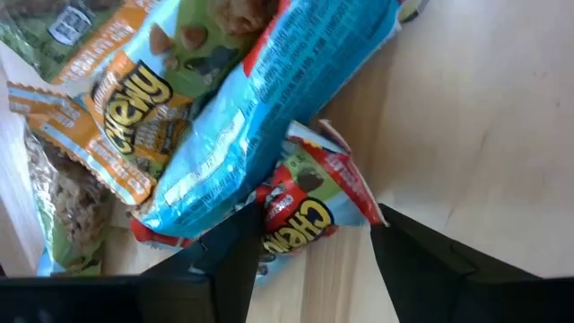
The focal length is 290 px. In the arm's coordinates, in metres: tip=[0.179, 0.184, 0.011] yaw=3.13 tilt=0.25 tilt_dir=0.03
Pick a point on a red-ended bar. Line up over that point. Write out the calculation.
Red-ended bar: pixel (305, 202)
Spot straight below the gripper: (316, 215)
Offset right in the image ≈ -0.001 m
Offset up in the image ≈ 0.014 m
Image right, in the arm's axes = (cos(yaw), sin(yaw)) = (cos(3.13), sin(3.13)) = (-1.000, 0.012)
Image up, in the arm's axes = (-sin(yaw), cos(yaw)) = (-0.012, -1.000)
Move = offset right · image right + offset up · image up = -0.001 · (-1.000, 0.012) + 0.014 · (-0.012, -1.000) = (0.001, -0.014) m
New position = tip + move = (0.179, 0.184) + (0.001, -0.014) = (0.180, 0.170) m
Length of the move = √(0.001² + (-0.014)²) = 0.014 m
Lined up before moving (within 0.02 m)? 0.014 < 0.02, so yes
